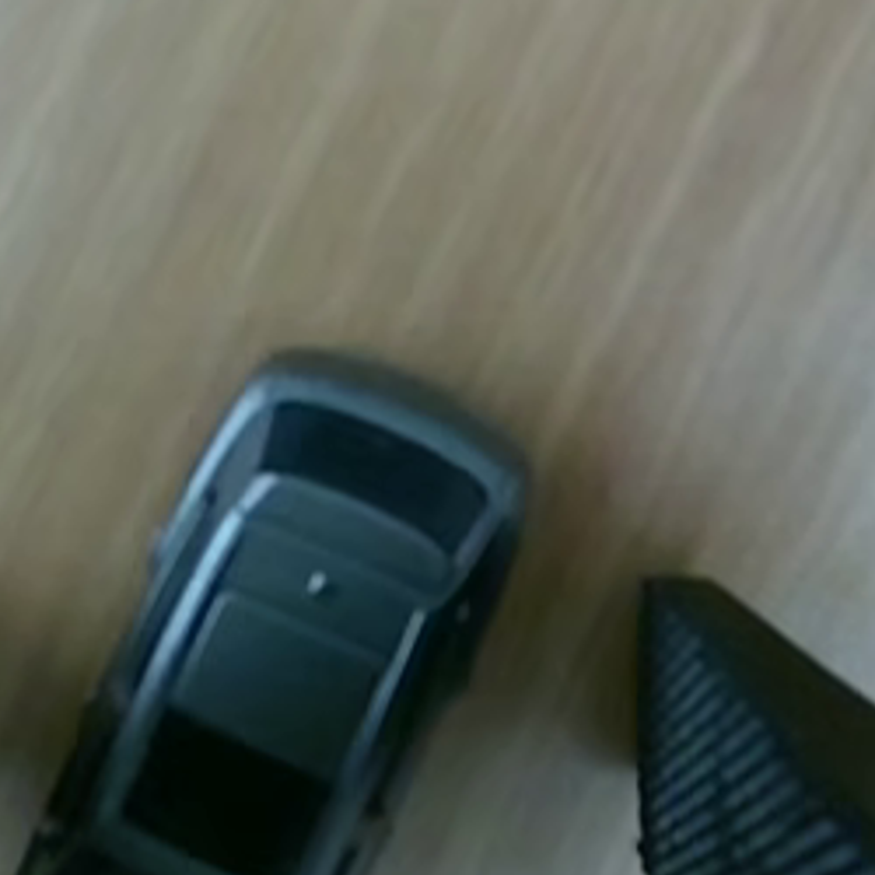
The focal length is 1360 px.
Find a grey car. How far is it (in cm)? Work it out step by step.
Location: (330, 558)
Edges: (104, 683), (391, 805)
Span in the image = √((391 − 104)² + (805 − 683)²) = 312 px
True span ≈ 2.6 cm
Distance from the camera = focal length × true span / span in the image = 1360 × 2.6 / 312 = 11.3 cm
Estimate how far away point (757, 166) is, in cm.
12.5
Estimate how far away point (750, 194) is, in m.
0.12
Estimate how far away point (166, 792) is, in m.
0.11
